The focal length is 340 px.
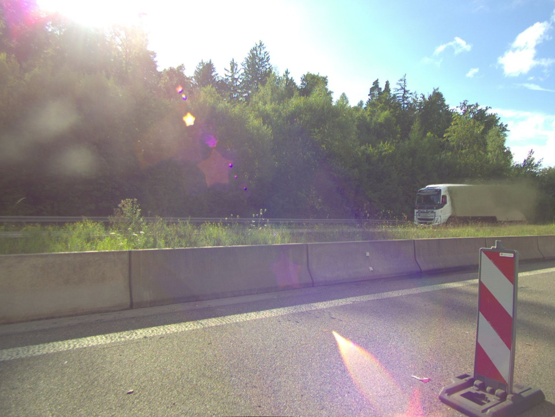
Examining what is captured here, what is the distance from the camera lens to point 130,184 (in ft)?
86.1

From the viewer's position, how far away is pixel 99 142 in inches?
928

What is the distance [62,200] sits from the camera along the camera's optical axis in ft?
74.5

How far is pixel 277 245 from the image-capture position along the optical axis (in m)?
6.75

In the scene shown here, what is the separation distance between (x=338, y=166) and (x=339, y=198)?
207 inches

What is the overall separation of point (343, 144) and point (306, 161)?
477 centimetres

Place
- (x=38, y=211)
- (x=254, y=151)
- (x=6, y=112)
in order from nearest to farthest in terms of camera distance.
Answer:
(x=6, y=112) → (x=38, y=211) → (x=254, y=151)

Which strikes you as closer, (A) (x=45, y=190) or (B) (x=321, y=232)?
(B) (x=321, y=232)

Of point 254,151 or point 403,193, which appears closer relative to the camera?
point 254,151

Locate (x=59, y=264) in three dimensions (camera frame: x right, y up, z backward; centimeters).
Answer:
(-314, -77, -477)

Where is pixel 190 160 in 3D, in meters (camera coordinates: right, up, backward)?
(-7.04, 3.77, -27.42)

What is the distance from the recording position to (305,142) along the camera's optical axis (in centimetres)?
3378

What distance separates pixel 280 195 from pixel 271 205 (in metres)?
2.85

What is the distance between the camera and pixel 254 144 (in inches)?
1213

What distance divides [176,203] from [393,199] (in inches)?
1043

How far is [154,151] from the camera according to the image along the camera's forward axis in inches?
1106

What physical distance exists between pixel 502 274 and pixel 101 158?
895 inches

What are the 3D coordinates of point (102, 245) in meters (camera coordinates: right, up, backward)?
(-2.78, -0.56, -5.30)

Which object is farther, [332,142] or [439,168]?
[439,168]

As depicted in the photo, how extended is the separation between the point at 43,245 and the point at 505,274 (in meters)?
9.82

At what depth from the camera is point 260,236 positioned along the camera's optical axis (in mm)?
6974

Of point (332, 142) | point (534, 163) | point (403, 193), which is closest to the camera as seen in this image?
point (332, 142)

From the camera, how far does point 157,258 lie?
547 cm
